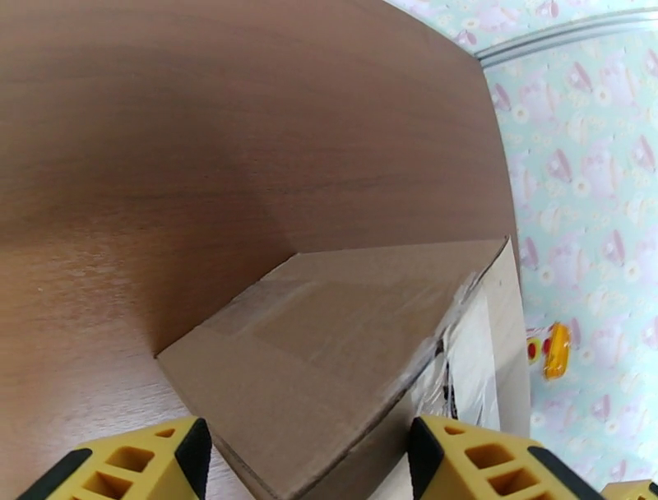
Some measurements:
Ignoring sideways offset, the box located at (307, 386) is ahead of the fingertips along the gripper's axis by 0.6 inches.
